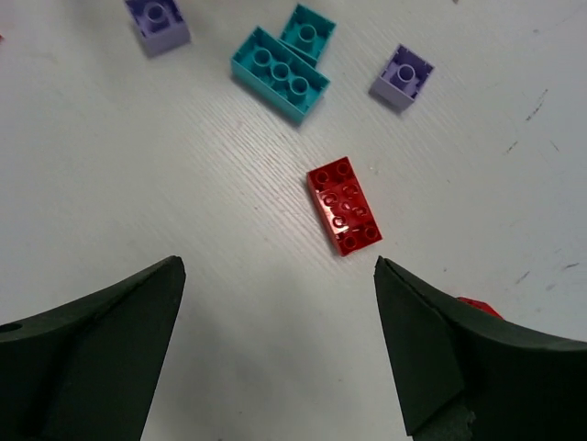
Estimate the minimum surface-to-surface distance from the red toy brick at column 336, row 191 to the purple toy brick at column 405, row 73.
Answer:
approx. 5.8 cm
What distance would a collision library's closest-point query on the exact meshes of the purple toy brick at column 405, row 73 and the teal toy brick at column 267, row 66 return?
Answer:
approx. 3.5 cm
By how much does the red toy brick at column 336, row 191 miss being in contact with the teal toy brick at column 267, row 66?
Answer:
approx. 3.6 cm
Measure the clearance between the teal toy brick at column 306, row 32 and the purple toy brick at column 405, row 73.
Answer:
approx. 4.3 cm
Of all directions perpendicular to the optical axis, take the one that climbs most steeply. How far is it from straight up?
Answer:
approx. 83 deg
